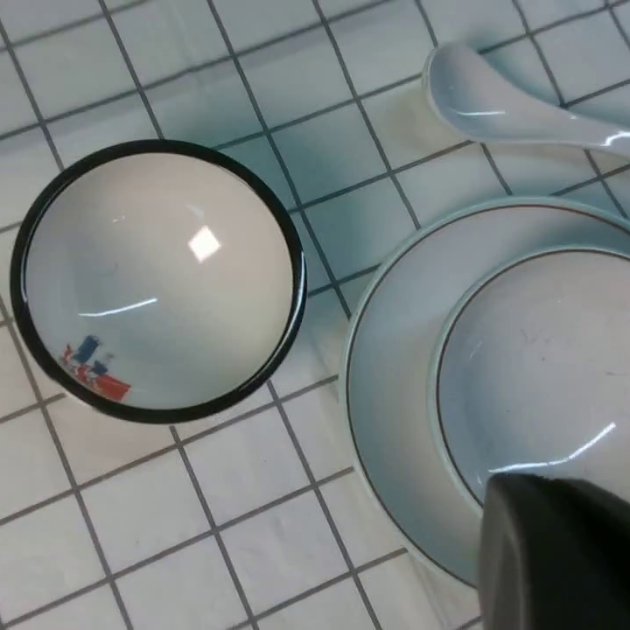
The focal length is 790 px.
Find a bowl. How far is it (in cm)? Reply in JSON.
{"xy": [158, 281], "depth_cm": 33.1}
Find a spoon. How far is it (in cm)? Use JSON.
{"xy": [480, 106], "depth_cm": 37.8}
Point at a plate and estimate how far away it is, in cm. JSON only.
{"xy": [485, 237], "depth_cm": 35.4}
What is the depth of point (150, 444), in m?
0.340
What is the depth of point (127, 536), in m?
0.333
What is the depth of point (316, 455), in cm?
34.6
